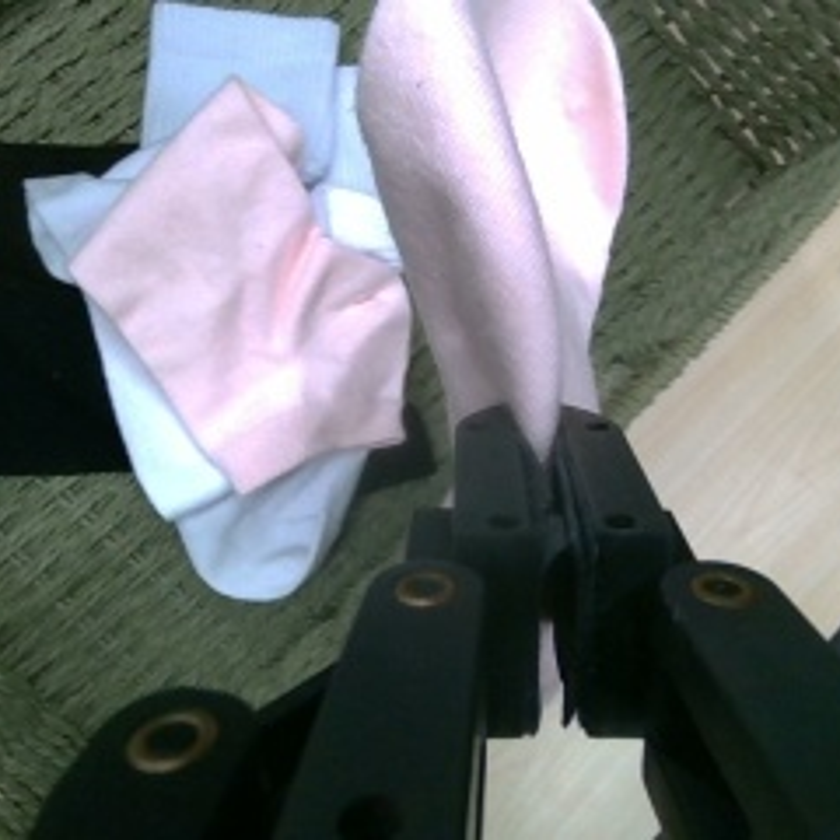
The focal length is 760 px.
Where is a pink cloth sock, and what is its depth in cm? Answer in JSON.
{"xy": [260, 316], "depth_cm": 25.7}
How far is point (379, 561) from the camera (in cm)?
30.3
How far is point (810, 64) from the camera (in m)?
0.292
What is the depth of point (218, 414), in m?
0.252
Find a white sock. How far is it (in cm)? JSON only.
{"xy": [215, 43], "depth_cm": 28.6}
